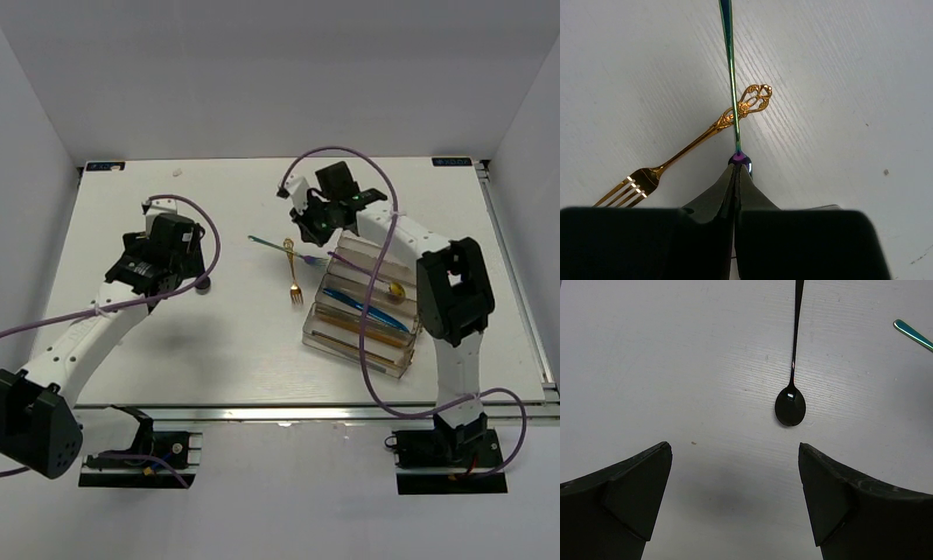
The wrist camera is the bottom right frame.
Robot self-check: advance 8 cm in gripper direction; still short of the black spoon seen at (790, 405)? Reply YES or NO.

YES.

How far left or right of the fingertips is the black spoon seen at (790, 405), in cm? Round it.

7 cm right.

